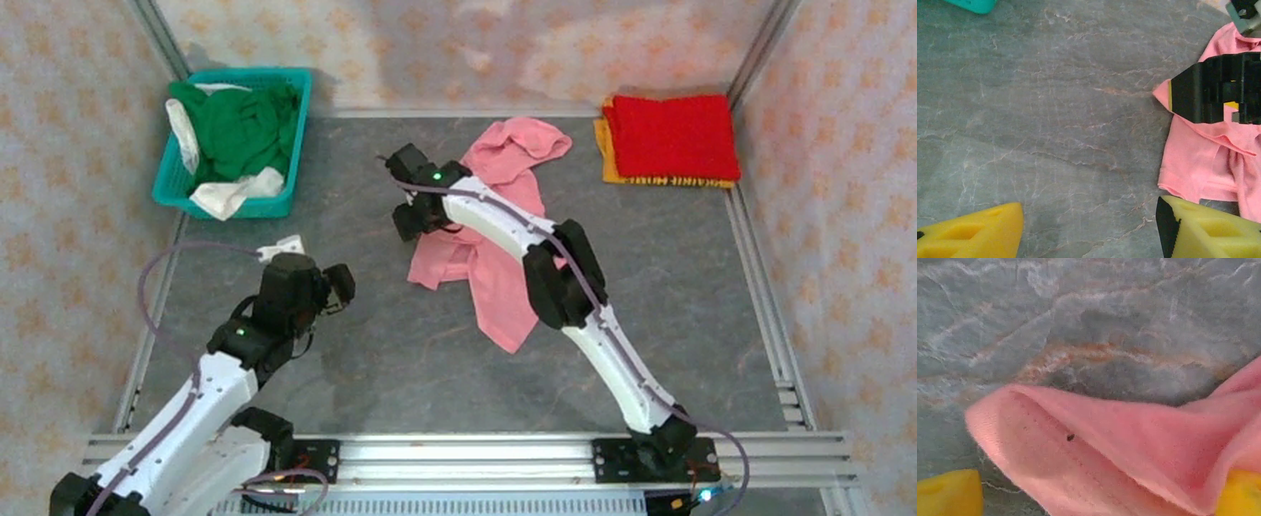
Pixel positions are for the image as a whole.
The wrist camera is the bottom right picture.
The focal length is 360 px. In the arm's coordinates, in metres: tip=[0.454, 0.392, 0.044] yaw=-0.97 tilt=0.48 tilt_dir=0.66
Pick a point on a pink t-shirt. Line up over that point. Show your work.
Pink t-shirt: at (1148, 454)
Where the gripper would land: (1097, 481)
Gap right in the image ≈ 0.013 m
Gap up in the image ≈ 0.007 m
Image right, in the arm's axes = (cos(yaw), sin(yaw)) = (cos(-0.97), sin(-0.97)) = (0.565, -0.825)
Image up, in the arm's axes = (-sin(yaw), cos(yaw)) = (0.825, 0.565)
Move = gap right × image right + gap up × image up = 0.013 × (0.565, -0.825) + 0.007 × (0.825, 0.565) = (0.013, -0.007) m
Goal = tip + move = (0.454, 0.392) + (0.013, -0.007) = (0.467, 0.385) m
Distance to move = √(0.013² + (-0.007)²) = 0.015 m
Lined up to begin with (within 0.02 m)? 0.015 < 0.02, so yes
